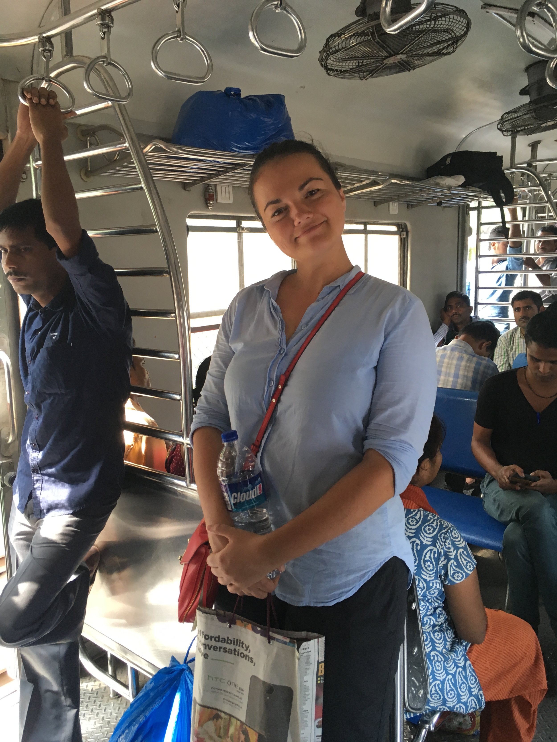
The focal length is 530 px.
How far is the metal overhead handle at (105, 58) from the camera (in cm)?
139.7
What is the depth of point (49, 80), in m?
1.530
